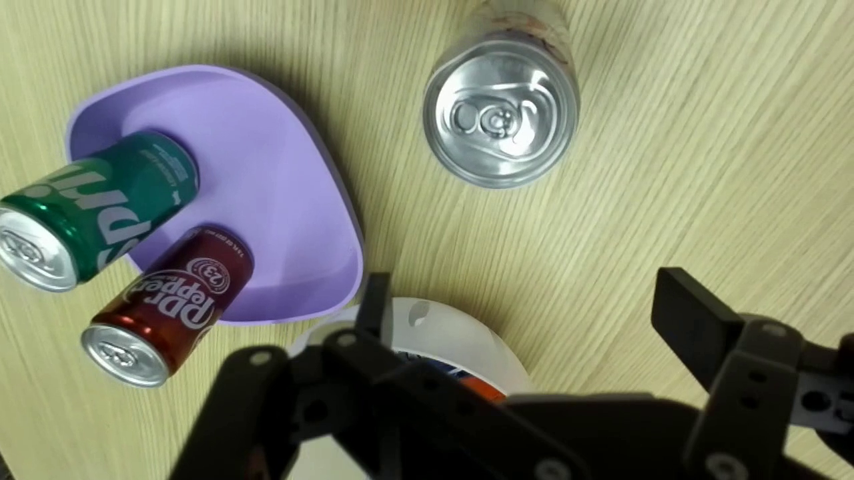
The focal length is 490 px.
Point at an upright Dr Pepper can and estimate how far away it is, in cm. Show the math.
Pixel: (177, 301)
Endpoints: (143, 274), (201, 337)
Size in the image = sqrt((201 - 143)^2 + (337 - 274)^2) = 86 px
Actual size: about 5.3 cm
Depth = focal length * actual size / size in the image = 490 * 5.3 / 86 = 30.2 cm
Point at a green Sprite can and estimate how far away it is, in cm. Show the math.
Pixel: (113, 201)
Endpoints: (73, 162), (120, 256)
Size in the image = sqrt((120 - 73)^2 + (256 - 162)^2) = 105 px
Actual size: about 5.7 cm
Depth = focal length * actual size / size in the image = 490 * 5.7 / 105 = 26.6 cm
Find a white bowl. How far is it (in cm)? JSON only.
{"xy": [460, 326], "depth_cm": 29.6}
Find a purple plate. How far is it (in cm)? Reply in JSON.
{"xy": [267, 167], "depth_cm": 32.3}
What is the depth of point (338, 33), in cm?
26.8
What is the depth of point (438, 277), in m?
0.350
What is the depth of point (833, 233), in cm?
27.6
